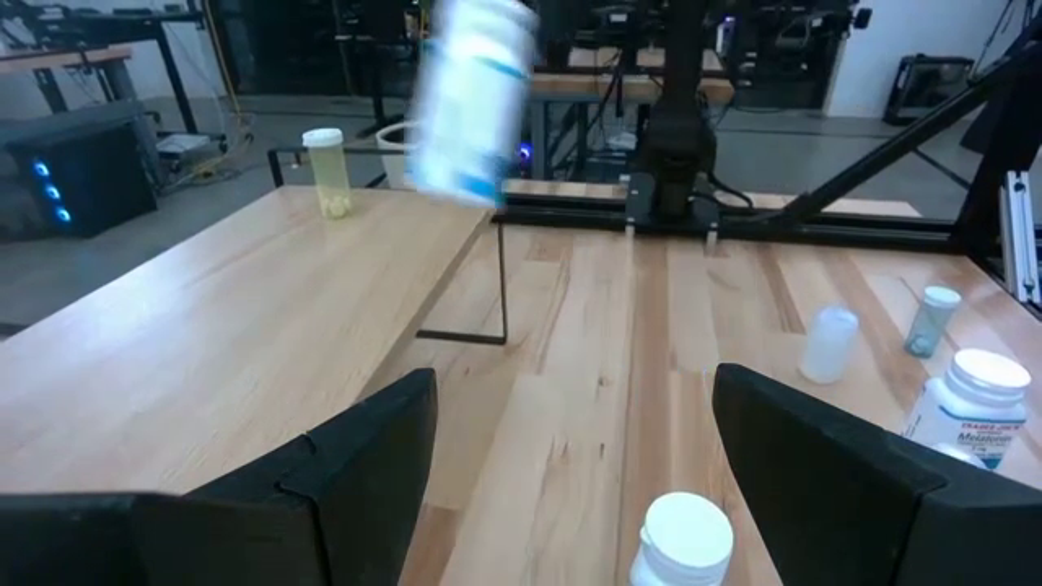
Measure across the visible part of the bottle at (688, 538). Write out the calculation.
True size ≈ 4.1 cm
Opposite edges: (640, 538), (733, 538)
Size in the image = 733 - 640 = 93 px
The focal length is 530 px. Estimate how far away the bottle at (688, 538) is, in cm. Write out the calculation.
Distance from the camera = focal length · true size / size in the image = 530 · 4.1 / 93 = 23.4 cm
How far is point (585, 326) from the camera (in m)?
0.53
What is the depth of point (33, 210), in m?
2.77
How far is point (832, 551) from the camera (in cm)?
7.2
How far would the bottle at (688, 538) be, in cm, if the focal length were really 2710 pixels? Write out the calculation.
Distance from the camera = focal length · true size / size in the image = 2710 · 4.1 / 93 = 119.5 cm
